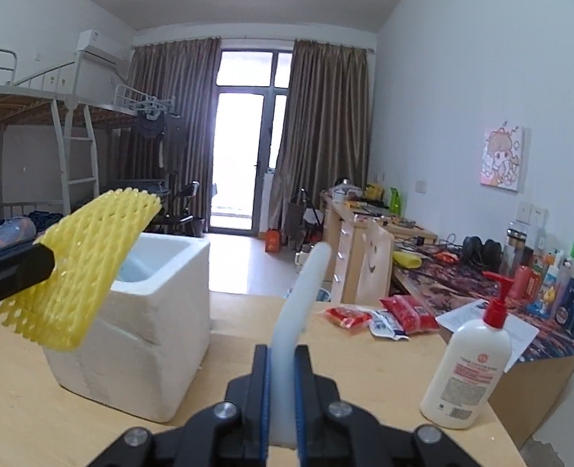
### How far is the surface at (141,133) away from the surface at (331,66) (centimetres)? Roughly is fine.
That's roughly 242 cm.

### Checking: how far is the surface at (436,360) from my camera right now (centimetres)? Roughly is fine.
About 41 cm from the camera.

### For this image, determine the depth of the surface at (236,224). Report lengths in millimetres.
I'd say 3932 mm.

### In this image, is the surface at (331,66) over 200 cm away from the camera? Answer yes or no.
yes

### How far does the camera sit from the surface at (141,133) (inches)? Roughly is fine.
The camera is 103 in from the surface at (141,133).

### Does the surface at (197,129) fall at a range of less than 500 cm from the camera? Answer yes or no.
yes

